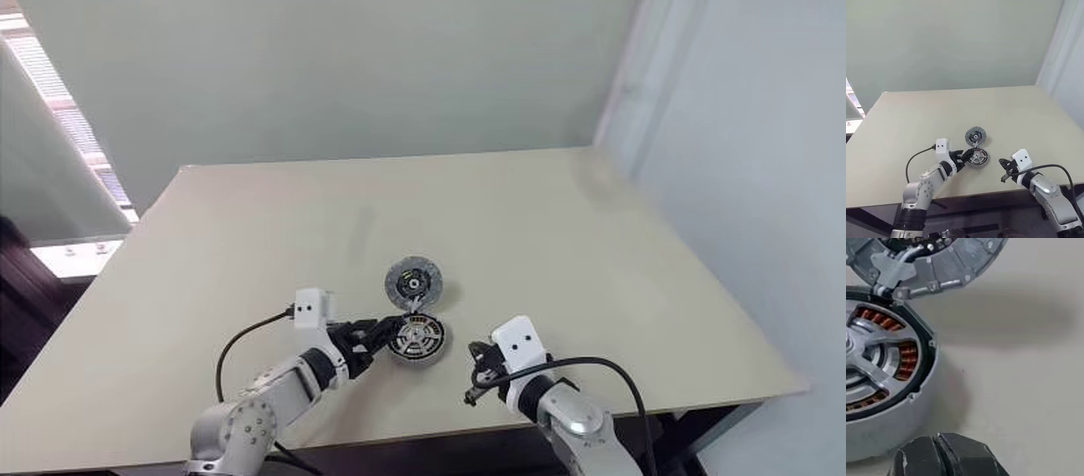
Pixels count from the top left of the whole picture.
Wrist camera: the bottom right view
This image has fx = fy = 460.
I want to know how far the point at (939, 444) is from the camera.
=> 3.5 in
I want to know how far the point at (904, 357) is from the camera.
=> 7.8 in
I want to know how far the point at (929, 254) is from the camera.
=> 8.8 in
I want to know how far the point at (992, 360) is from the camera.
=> 9.2 in
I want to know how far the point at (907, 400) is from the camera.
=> 7.2 in
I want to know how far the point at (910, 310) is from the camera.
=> 8.6 in
